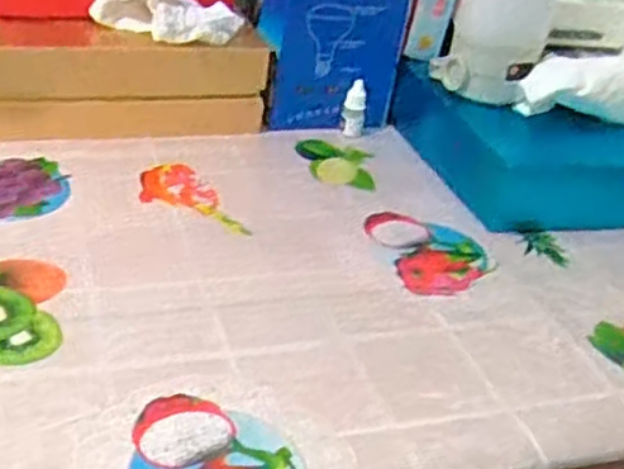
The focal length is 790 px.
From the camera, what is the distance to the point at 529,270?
603 millimetres

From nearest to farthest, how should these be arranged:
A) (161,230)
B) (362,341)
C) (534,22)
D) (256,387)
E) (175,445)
(175,445) → (256,387) → (362,341) → (161,230) → (534,22)

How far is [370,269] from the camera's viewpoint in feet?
1.895

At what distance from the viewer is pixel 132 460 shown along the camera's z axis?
1.285 feet

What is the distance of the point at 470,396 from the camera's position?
18.61 inches

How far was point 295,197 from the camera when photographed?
0.647m

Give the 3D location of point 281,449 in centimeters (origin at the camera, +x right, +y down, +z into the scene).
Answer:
(-1.6, 11.1, 41.1)

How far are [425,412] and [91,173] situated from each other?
339 millimetres

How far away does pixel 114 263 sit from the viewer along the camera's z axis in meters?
0.531

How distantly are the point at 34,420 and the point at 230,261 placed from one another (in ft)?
0.624

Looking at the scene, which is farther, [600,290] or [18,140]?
[18,140]

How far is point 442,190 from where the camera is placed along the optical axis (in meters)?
0.700

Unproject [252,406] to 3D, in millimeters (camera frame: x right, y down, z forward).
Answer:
(-33, 95, 437)

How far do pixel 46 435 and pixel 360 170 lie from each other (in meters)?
0.391

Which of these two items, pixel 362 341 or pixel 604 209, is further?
pixel 604 209

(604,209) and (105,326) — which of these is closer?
(105,326)

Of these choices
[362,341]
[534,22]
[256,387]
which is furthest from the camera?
[534,22]

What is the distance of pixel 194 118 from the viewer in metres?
0.712

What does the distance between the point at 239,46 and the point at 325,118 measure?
114 mm

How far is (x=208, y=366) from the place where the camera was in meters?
0.460

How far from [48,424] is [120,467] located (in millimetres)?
47

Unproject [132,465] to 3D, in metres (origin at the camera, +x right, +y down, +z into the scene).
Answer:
(-0.089, 0.115, 0.389)

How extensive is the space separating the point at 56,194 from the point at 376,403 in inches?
11.81
